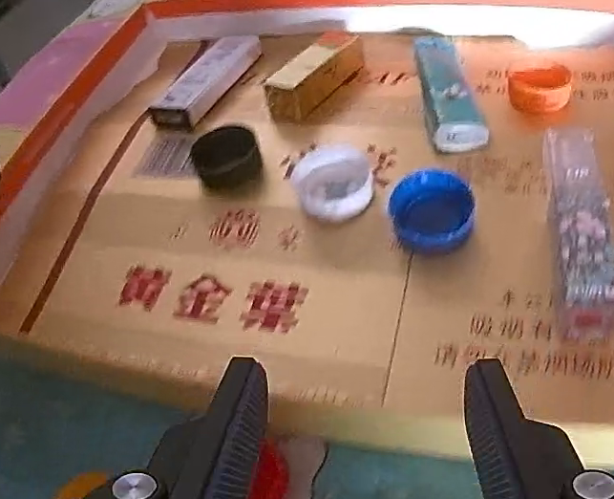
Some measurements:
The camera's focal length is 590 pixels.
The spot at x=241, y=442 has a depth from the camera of 94 millimetres.
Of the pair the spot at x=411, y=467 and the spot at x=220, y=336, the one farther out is the spot at x=220, y=336.
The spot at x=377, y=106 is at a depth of 264 millimetres.
